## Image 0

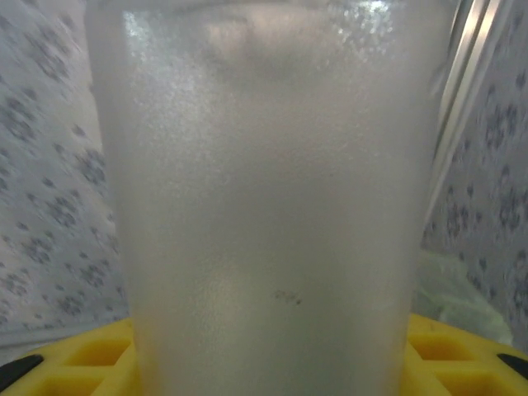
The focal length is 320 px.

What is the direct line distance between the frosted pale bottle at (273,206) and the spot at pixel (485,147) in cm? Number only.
39
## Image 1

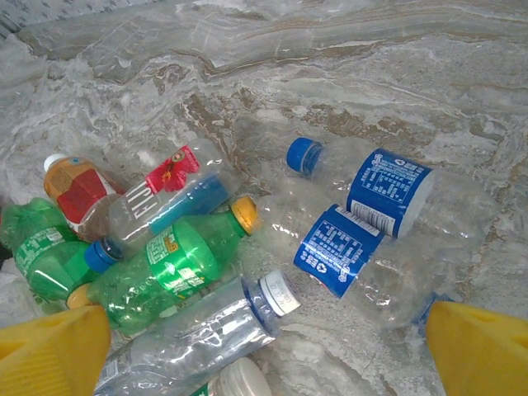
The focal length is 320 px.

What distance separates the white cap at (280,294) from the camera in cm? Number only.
23
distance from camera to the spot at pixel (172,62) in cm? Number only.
43
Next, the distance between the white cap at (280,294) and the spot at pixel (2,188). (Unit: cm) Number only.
45
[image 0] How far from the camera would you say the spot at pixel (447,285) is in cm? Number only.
24
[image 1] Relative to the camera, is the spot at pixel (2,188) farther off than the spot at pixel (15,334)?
yes
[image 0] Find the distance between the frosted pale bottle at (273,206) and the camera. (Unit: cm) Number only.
6
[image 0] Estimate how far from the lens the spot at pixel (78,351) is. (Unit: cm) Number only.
7
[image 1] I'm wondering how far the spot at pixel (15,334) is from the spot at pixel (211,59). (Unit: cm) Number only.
39
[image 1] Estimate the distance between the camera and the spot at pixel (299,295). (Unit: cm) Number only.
27
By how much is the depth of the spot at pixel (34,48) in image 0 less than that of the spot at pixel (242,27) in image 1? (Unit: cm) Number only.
10
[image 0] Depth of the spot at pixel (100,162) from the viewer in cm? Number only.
39
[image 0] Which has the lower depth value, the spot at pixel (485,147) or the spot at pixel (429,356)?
spot at pixel (429,356)
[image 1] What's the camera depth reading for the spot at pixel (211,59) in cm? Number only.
40
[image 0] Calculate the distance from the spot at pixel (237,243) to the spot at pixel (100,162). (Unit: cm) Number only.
39
